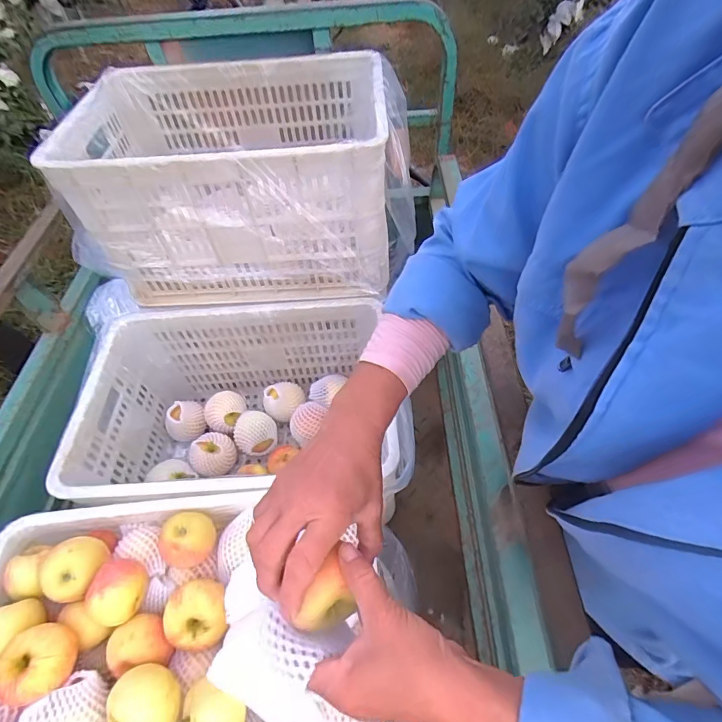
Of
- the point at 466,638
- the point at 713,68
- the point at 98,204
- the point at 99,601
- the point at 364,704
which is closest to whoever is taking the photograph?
the point at 713,68

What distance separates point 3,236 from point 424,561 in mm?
2588

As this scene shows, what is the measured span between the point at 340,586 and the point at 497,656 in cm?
49.4

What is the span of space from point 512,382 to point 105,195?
66.1 cm

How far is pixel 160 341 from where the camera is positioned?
0.864m

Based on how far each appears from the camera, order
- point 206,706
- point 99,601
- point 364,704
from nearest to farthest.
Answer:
point 364,704, point 206,706, point 99,601

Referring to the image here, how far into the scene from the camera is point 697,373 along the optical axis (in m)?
0.177

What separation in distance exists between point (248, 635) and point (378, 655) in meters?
0.280

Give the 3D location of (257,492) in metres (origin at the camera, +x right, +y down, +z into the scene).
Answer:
(-0.148, 0.188, 0.590)

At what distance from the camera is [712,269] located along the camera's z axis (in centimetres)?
16.2

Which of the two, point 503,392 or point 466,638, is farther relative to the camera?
point 466,638

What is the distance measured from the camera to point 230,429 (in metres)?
0.926

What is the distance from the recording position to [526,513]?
44.1 cm

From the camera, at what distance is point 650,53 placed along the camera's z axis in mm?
189

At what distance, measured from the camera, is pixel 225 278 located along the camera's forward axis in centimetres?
79.0

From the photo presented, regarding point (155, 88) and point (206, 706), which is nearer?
point (206, 706)

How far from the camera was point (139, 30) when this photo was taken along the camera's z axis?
0.743 m

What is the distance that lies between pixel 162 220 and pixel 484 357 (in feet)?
1.846

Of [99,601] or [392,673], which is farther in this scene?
[99,601]

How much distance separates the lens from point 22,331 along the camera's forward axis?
138.9cm

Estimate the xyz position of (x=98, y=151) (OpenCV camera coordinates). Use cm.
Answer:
(-45.1, -35.9, 70.7)

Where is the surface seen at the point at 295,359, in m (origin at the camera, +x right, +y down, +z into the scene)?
(-0.153, -0.002, 0.954)

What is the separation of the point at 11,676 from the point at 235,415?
53.8 centimetres
